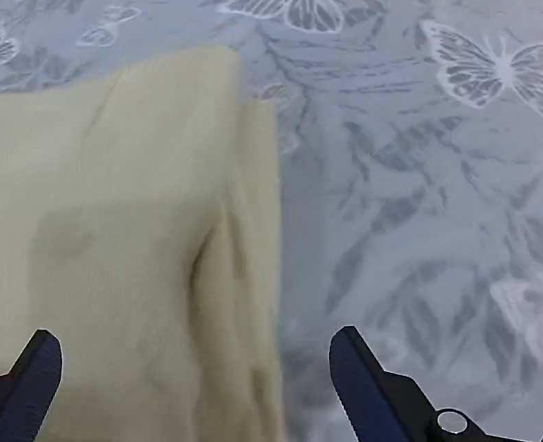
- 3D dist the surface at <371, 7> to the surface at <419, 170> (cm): 15.3
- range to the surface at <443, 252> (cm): 20.9
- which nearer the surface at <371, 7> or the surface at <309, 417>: surface at <309, 417>
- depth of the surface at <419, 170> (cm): 23.3
